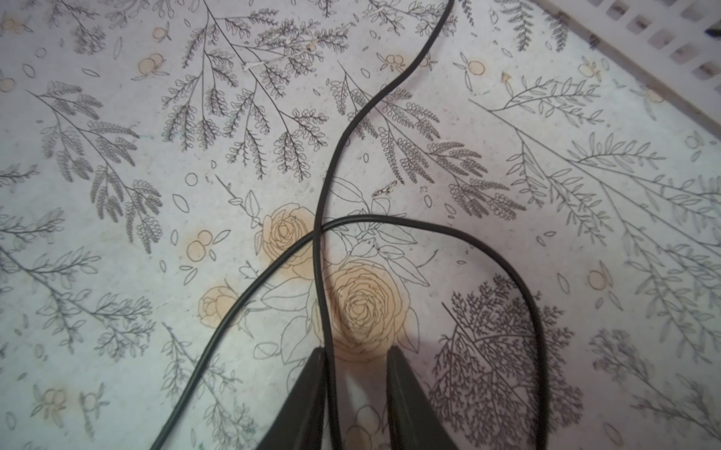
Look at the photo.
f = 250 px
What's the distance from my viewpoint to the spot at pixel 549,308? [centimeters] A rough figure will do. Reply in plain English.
Relative to the camera, the spot at pixel 549,308 sits at a depth of 10 centimeters.
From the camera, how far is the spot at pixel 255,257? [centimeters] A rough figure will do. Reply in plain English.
The spot at pixel 255,257 is at a depth of 11 centimeters.
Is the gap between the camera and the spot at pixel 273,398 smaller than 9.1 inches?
yes
